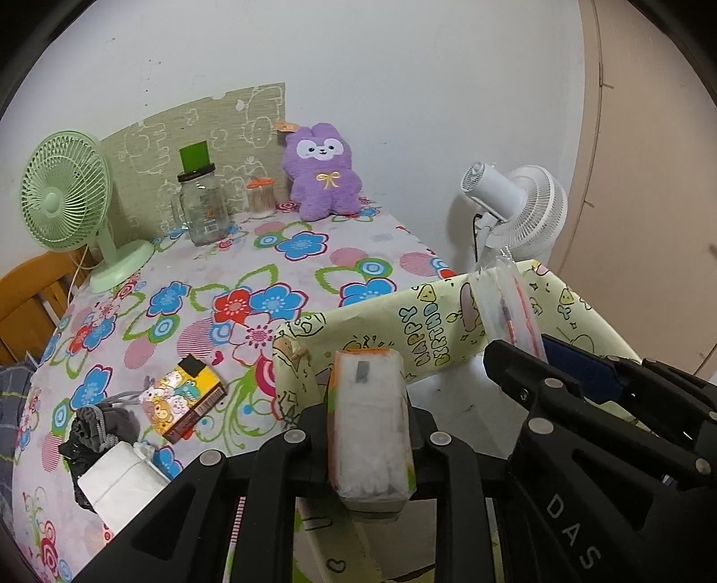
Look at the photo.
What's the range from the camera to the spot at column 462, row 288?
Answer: ~16.4 cm
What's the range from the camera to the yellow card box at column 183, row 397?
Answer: ~18.4 cm
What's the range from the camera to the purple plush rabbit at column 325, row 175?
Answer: ~45.5 cm
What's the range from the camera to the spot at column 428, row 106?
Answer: ~52.9 cm
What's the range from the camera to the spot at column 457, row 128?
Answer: ~58.6 cm
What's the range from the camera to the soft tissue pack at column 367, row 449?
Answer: ~6.9 cm
